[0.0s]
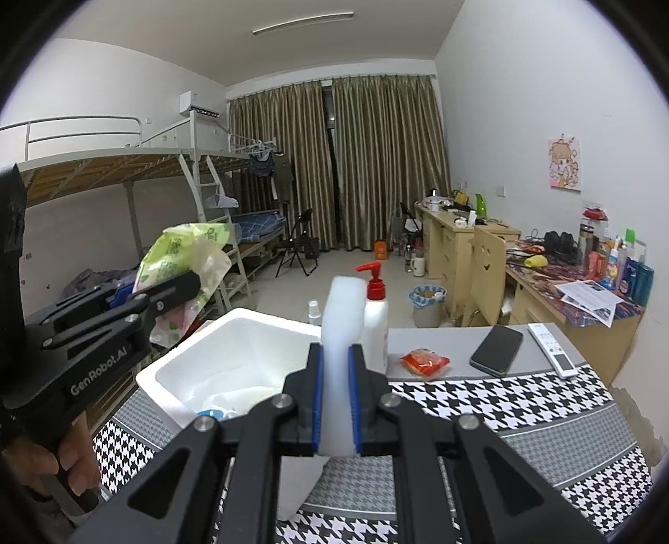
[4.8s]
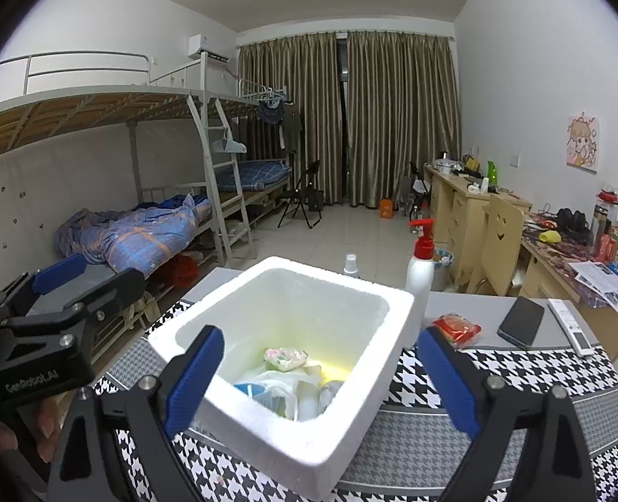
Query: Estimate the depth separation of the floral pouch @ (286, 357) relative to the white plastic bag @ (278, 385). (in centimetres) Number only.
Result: 4.1
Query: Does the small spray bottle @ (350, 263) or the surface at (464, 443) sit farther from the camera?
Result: small spray bottle @ (350, 263)
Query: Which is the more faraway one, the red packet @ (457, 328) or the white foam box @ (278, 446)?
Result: red packet
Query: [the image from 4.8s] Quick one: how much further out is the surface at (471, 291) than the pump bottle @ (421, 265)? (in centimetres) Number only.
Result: 98.4
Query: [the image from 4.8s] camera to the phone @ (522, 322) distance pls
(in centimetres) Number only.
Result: 33.9
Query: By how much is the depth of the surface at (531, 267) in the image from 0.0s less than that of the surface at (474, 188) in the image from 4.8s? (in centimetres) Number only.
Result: 63.1
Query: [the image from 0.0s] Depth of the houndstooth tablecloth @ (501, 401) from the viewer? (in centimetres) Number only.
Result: 30.4
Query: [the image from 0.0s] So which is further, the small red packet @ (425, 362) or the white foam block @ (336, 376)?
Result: small red packet
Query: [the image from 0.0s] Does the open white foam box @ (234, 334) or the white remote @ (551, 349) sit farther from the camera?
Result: white remote
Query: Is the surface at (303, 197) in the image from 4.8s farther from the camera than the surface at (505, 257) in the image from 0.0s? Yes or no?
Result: Yes.
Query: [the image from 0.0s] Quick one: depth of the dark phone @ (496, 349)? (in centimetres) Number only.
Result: 40.4
